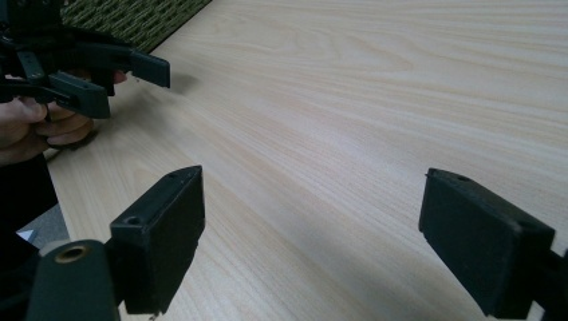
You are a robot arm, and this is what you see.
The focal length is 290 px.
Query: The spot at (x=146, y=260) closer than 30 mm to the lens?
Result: No.
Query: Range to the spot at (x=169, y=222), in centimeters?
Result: Roughly 7.3 cm from the viewpoint.
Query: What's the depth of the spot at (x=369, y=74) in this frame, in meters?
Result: It's roughly 0.194 m from the lens.
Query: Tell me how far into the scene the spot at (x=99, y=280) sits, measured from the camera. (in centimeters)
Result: About 5.2 cm.
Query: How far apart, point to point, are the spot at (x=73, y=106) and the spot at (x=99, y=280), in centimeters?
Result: 19.7 cm
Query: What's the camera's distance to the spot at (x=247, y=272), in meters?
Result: About 0.148 m from the camera.
